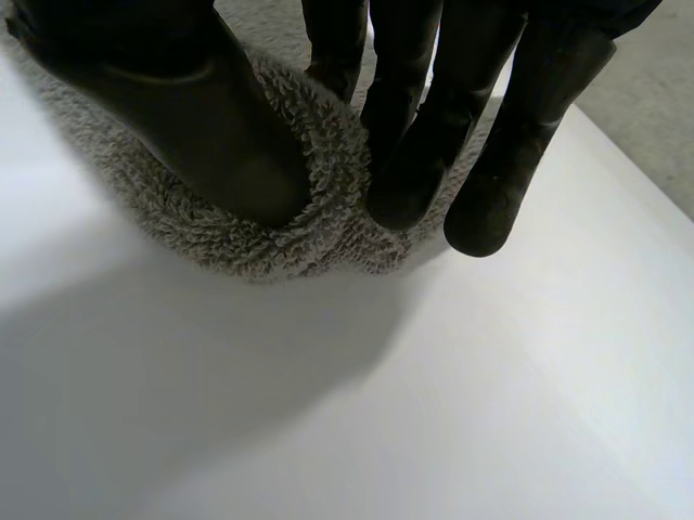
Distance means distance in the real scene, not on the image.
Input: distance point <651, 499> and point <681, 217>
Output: Best guess: 50.1 cm.
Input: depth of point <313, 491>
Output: I'd say 12.5 cm.
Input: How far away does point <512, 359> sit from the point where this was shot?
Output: It's roughly 19.3 cm from the lens.
